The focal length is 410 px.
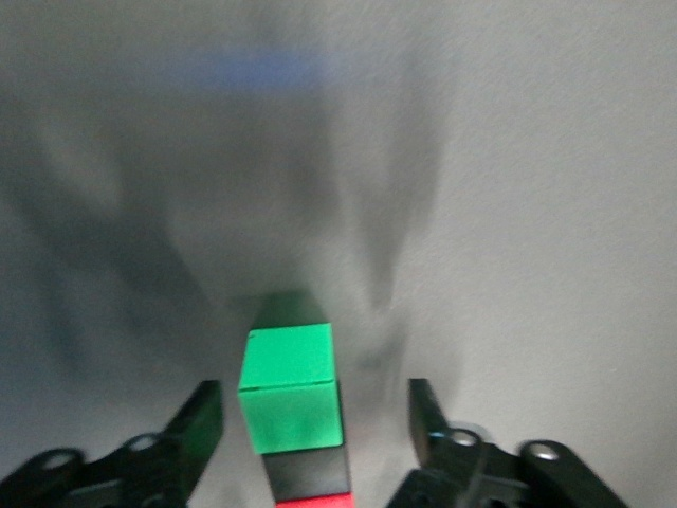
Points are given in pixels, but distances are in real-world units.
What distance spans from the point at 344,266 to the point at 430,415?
6.3cm

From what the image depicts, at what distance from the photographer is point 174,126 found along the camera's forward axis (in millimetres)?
130

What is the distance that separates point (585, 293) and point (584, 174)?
0.186 ft

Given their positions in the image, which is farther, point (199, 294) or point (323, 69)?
point (199, 294)

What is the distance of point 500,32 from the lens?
125mm

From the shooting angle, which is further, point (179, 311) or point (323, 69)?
point (179, 311)

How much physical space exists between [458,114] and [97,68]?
113 millimetres

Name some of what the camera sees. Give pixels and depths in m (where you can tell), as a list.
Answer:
- black cube (308, 472): 0.159 m
- red cube (312, 500)
- green cube (288, 400): 0.140 m

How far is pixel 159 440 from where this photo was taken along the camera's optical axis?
112mm

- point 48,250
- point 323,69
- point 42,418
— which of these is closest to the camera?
point 323,69

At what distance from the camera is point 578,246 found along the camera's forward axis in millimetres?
166

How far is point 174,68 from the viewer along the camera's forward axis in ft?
0.401

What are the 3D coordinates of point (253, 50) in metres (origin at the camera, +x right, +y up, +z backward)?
(-0.026, 0.062, -0.122)

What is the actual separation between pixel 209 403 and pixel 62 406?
0.093 m

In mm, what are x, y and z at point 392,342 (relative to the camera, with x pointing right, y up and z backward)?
(23, -37, -182)

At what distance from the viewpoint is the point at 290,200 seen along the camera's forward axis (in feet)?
0.478

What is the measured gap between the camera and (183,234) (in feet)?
0.487

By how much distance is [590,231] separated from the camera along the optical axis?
163mm
